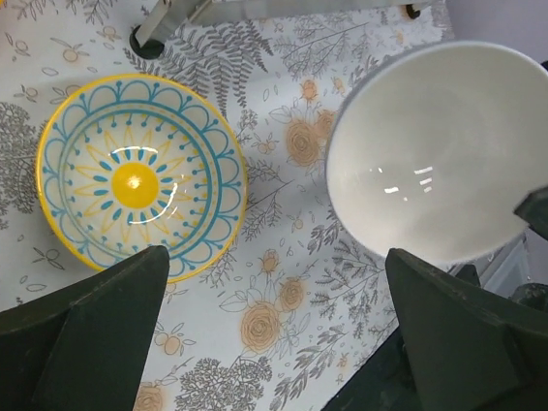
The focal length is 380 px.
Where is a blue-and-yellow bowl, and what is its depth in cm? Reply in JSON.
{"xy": [139, 163], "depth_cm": 25.7}
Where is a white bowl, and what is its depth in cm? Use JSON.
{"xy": [456, 129], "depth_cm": 20.3}
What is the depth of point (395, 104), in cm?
18.9
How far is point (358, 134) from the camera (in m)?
0.19
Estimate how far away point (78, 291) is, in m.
0.10
